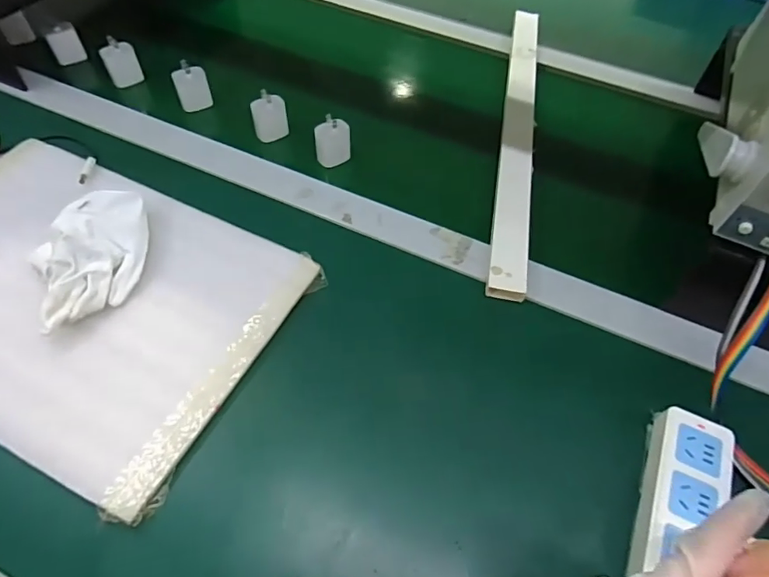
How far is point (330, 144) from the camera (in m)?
0.612
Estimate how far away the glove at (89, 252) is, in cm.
48.4
